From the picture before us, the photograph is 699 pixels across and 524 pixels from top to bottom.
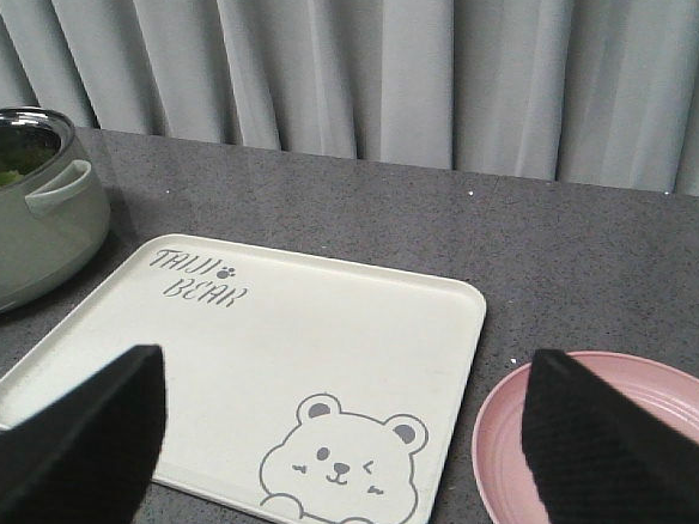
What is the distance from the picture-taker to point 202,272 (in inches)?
24.66

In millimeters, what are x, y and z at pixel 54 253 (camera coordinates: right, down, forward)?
(-289, -9, 589)

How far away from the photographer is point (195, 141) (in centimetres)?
90.0

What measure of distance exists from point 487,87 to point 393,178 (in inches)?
6.28

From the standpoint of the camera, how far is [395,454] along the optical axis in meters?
0.44

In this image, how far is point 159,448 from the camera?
0.389ft

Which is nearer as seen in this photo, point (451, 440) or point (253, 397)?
point (451, 440)

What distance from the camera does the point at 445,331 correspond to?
0.52 meters

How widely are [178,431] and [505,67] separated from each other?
0.52 meters

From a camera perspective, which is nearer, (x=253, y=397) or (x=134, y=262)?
(x=253, y=397)

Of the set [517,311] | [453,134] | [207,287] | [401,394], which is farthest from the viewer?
[453,134]

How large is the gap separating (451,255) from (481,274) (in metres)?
0.04

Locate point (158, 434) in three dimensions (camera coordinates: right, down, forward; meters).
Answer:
(-0.037, 0.033, 0.117)

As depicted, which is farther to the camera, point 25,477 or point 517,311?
point 517,311

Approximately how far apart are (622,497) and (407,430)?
376 millimetres

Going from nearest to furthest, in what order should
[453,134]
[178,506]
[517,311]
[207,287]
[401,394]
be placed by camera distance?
[178,506] < [401,394] < [517,311] < [207,287] < [453,134]

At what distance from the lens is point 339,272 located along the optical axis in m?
0.61

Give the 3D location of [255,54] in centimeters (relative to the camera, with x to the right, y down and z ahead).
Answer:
(-12.4, -27.4, 77.9)

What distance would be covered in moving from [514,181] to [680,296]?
250 millimetres

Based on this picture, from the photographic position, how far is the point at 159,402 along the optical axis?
117mm

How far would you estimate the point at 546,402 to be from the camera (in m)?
0.11

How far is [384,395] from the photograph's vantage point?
1.572ft

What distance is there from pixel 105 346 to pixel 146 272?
10.7 cm
